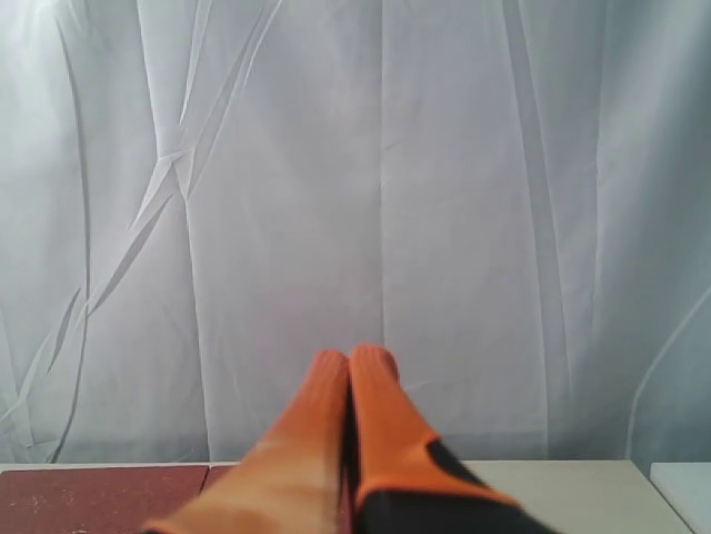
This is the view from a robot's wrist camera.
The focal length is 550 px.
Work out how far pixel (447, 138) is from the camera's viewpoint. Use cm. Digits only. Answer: 66.5
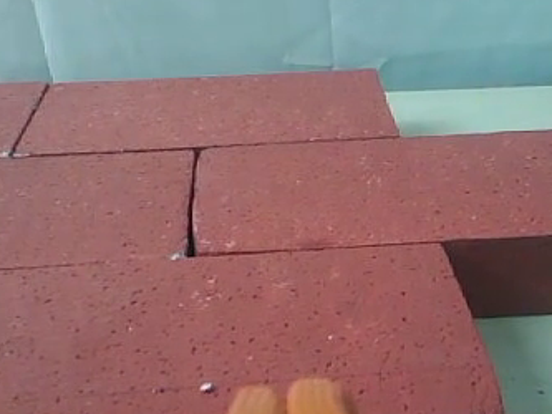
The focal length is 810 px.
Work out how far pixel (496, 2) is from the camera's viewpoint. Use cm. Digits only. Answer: 68.0
